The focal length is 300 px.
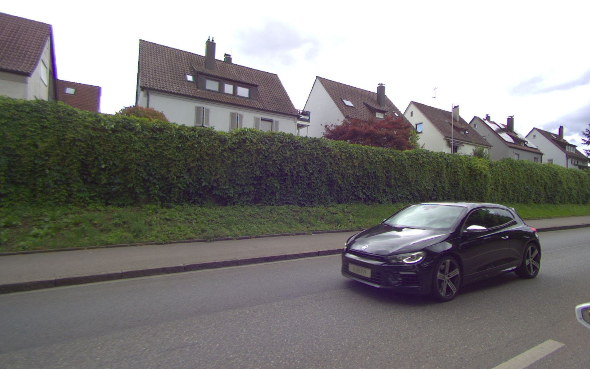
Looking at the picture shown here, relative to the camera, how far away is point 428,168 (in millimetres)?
17196

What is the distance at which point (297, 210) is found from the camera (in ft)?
38.9

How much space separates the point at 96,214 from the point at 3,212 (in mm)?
2193

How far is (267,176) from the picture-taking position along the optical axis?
12.3m

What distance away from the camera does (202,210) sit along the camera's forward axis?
10.3m

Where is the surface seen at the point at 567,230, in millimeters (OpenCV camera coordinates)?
(11761, 1814, 13173)

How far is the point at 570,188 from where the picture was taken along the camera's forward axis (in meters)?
26.4

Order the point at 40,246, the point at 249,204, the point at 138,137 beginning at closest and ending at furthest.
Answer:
the point at 40,246 → the point at 138,137 → the point at 249,204

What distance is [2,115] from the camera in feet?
26.9

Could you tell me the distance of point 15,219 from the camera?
7640 millimetres

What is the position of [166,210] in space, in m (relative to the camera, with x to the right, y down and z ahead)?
(-4.16, 0.71, 9.65)

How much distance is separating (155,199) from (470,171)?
1766 centimetres

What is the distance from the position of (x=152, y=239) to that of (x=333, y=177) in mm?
8132

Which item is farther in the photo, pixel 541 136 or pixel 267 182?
pixel 541 136

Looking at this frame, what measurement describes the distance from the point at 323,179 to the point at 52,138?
965 centimetres

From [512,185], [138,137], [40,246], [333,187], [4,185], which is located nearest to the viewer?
[40,246]

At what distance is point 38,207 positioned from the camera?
8352 millimetres

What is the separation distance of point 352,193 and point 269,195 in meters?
4.48

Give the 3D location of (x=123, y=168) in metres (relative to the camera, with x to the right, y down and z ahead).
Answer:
(-5.73, -0.59, 9.95)

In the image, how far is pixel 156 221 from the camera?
29.6 feet

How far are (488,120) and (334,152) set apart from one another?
46241 millimetres

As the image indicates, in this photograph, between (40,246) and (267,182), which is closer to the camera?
(40,246)

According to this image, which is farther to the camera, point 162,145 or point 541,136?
point 541,136
